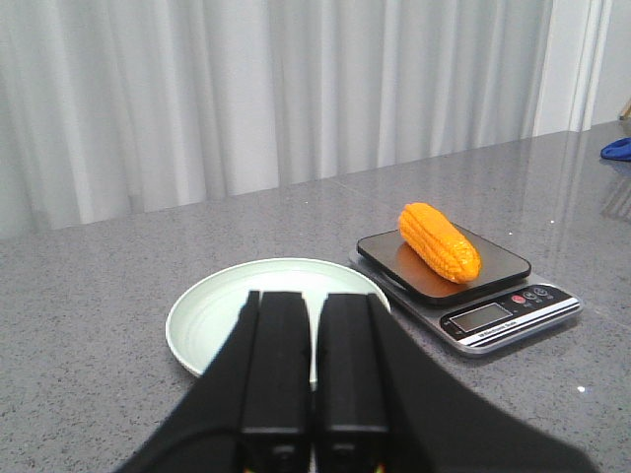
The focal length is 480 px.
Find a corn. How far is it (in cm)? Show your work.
Position in the image: (426, 229)
Edges: (423, 258), (454, 228)
Size in pixels = sqrt((454 - 423)^2 + (258 - 228)^2) = 43 px
Actual size ≈ 4.2 cm
Distance from the camera = focal length * actual size / size in pixels = 480 * 4.2 / 43 = 46.9 cm
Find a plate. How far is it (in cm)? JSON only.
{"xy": [202, 317], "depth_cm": 45.8}
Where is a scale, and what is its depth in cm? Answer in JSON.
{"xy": [480, 315], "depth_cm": 42.8}
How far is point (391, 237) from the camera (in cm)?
54.8
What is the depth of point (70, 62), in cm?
63.2
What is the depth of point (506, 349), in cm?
41.9
